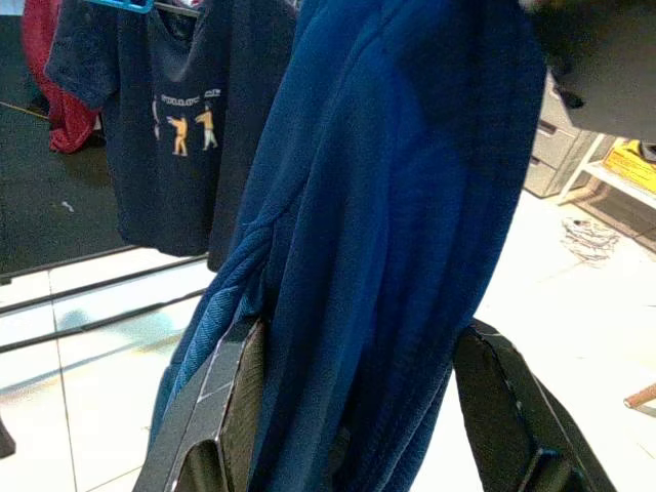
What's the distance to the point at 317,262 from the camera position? about 95 mm
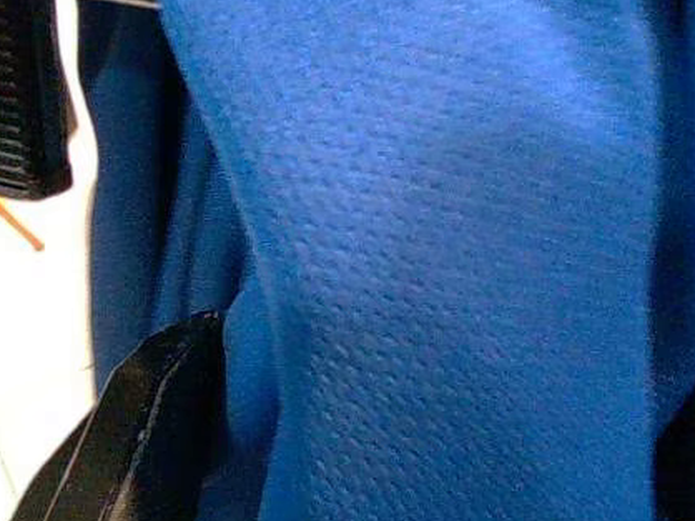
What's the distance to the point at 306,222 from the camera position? about 61 mm
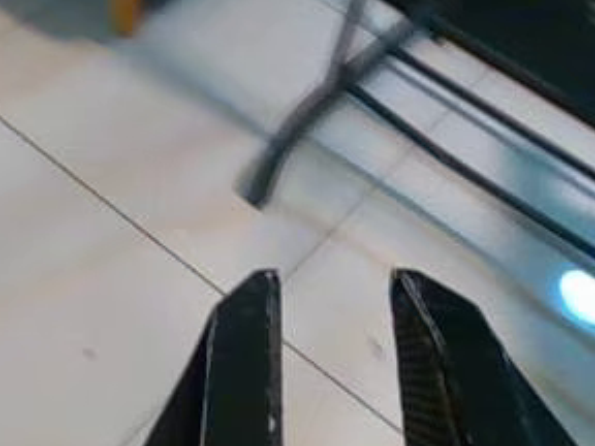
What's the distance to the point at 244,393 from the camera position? about 81 mm
